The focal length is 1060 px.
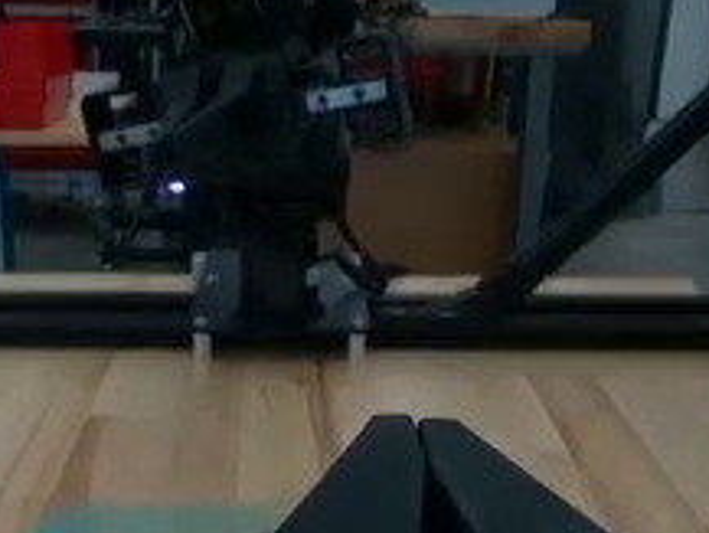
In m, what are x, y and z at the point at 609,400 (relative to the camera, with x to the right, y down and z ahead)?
(0.168, 0.089, 0.702)

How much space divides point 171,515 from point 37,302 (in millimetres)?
337

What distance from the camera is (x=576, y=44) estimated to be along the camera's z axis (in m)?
2.462

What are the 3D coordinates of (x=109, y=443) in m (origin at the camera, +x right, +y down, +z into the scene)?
(-0.146, 0.105, 0.622)

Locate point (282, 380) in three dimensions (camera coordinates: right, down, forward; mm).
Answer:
(-49, 78, 720)

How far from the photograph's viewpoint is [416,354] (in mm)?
774

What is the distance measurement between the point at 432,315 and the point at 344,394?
119 millimetres

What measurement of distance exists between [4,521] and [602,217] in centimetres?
47.1

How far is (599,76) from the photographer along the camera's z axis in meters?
3.118

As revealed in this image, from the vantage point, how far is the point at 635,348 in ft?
2.617

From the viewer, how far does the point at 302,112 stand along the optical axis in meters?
0.576

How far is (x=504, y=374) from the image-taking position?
0.743 metres

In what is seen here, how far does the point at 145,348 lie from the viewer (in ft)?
2.539

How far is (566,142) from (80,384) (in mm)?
2500

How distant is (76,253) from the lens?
329.7 centimetres

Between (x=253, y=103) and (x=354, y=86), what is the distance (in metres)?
0.055

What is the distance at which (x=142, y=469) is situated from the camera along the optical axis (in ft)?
1.937
